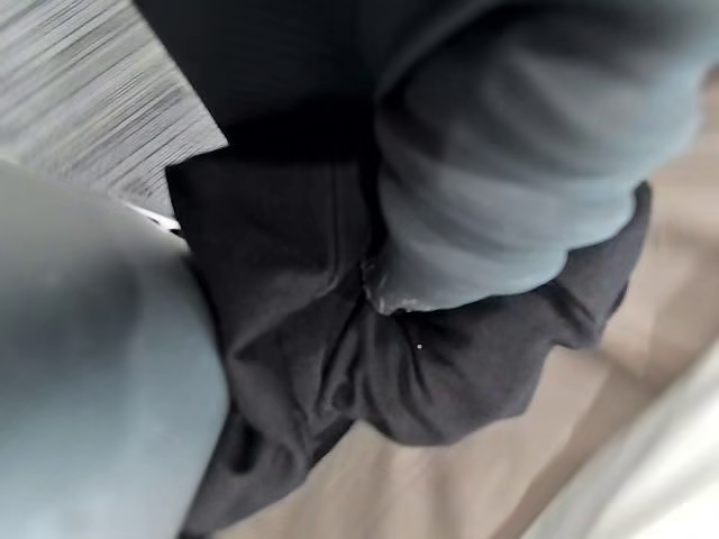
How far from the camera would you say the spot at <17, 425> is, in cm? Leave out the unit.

10.1

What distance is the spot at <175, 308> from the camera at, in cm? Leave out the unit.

10.8

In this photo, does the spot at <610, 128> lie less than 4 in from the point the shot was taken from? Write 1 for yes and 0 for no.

1

